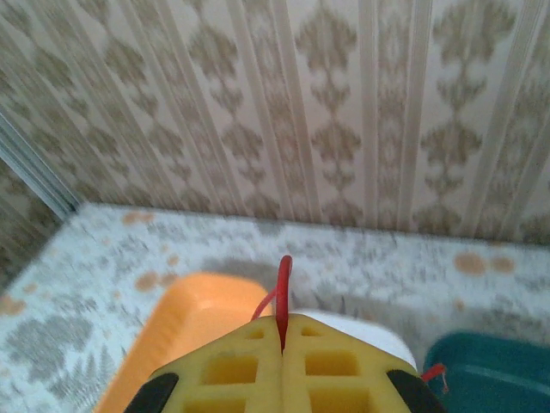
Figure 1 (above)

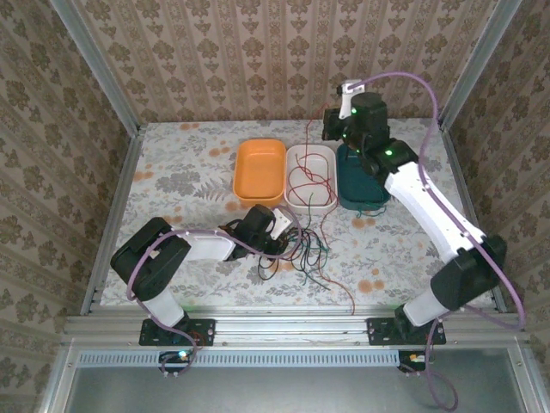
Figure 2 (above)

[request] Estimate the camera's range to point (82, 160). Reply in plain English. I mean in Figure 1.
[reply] The picture puts point (82, 160) at a depth of 0.663 meters.
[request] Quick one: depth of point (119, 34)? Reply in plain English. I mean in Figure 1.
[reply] The z-distance from the camera to point (119, 34) is 0.431 meters.
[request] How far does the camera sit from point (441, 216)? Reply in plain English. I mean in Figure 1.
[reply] The distance from the camera to point (441, 216) is 0.495 meters.
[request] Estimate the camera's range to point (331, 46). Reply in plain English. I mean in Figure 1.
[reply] Point (331, 46) appears at a camera distance of 0.366 meters.
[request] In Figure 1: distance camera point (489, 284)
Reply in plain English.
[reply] The depth of point (489, 284) is 0.440 meters.
